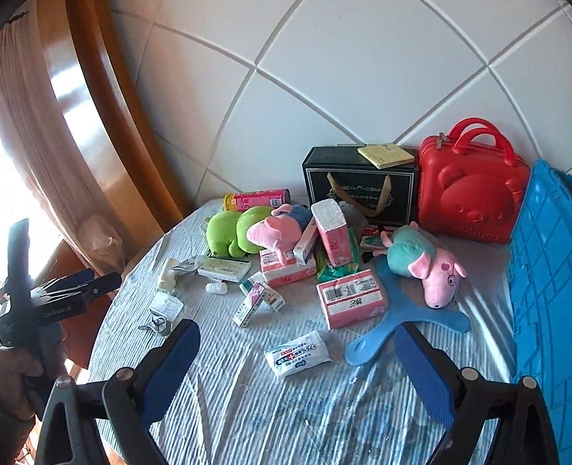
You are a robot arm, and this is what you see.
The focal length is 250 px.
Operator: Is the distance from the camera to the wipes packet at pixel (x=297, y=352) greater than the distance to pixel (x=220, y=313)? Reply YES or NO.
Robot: NO.
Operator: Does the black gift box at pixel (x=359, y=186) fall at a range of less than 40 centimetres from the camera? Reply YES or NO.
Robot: NO.
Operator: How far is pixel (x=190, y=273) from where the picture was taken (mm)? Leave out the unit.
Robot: 644
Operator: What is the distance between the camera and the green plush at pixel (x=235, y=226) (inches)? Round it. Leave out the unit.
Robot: 25
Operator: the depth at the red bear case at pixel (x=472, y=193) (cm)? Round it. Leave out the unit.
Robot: 42
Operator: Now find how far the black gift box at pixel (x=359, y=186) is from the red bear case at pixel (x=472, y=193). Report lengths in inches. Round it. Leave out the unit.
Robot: 11
